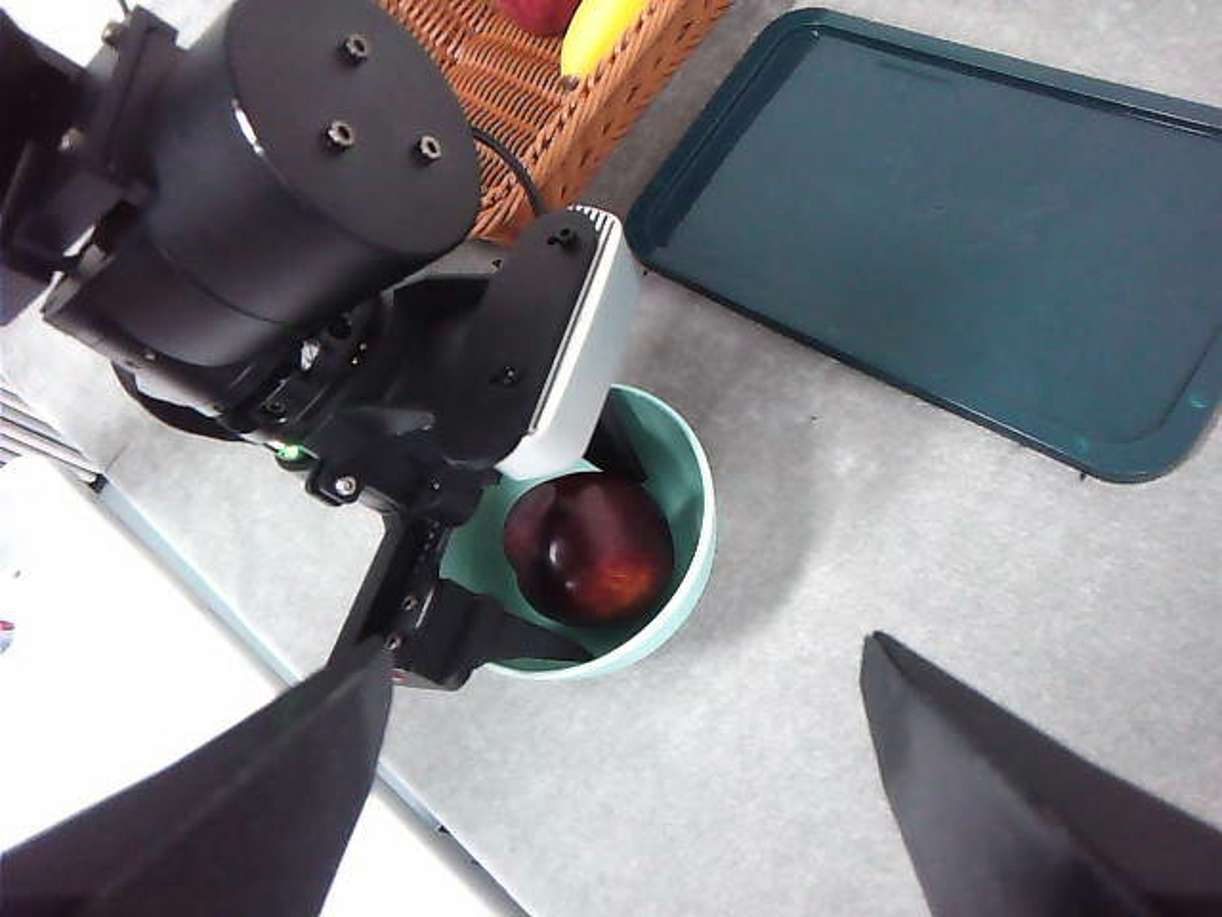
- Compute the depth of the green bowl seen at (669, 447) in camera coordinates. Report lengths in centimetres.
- 33.3 centimetres.
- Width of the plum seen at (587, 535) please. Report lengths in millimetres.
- 64 millimetres.
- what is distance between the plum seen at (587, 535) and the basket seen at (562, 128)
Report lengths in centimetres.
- 20.1 centimetres.
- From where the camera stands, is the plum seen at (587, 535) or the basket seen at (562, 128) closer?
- The plum.
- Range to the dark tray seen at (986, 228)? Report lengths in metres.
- 0.369 metres.
